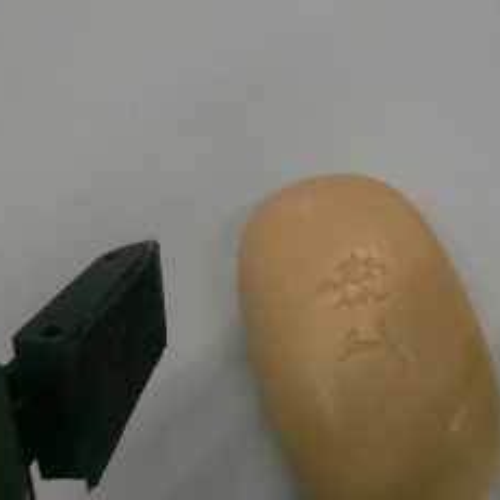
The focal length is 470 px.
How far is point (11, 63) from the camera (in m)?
0.183
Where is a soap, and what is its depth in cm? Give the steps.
Pixel: (375, 366)
Opposite edges: (258, 372), (474, 318)
Span in pixels = √((474 - 258)² + (372 - 318)²) = 223 px
True span ≈ 5.4 cm
Distance = focal length · true span / span in pixels = 470 · 5.4 / 223 = 11.4 cm
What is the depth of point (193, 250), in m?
0.148
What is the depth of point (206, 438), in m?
0.124
